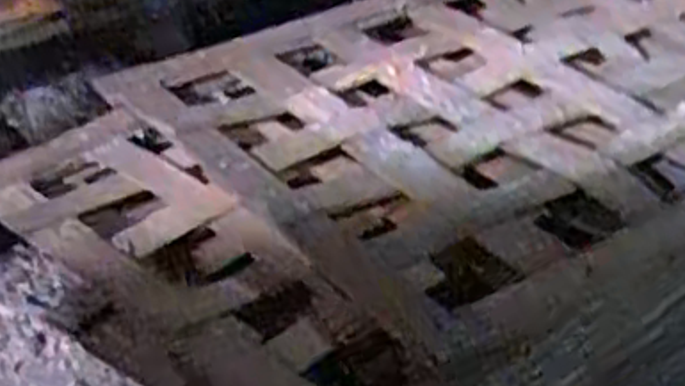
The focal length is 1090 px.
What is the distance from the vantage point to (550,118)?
681mm

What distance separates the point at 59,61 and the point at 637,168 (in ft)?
2.088

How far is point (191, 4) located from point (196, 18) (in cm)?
1.6

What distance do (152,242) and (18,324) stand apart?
0.947 ft

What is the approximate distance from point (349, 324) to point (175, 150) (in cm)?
18.4

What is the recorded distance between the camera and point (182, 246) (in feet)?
2.030

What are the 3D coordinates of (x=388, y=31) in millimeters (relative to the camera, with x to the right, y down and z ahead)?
(34, -118, 789)

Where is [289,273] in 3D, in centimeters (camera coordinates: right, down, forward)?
(-2.9, 4.3, 58.7)

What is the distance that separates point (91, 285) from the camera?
2.016ft

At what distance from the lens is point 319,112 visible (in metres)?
0.678

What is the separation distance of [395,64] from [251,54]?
10.0 cm

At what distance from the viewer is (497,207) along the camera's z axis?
1.998ft

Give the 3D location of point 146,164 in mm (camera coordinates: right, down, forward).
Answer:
(-121, -18, 673)

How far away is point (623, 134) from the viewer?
671mm

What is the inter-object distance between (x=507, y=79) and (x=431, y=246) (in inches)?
7.07

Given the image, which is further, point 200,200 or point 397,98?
point 397,98

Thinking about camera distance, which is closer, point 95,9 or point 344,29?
point 344,29

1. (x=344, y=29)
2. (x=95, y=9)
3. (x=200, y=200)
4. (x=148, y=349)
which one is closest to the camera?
(x=148, y=349)

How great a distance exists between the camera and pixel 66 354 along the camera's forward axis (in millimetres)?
823

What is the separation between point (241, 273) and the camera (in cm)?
59.4

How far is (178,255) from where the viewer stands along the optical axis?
0.615 meters

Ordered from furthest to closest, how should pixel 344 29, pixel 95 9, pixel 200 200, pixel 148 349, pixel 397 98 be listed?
pixel 95 9 → pixel 344 29 → pixel 397 98 → pixel 200 200 → pixel 148 349
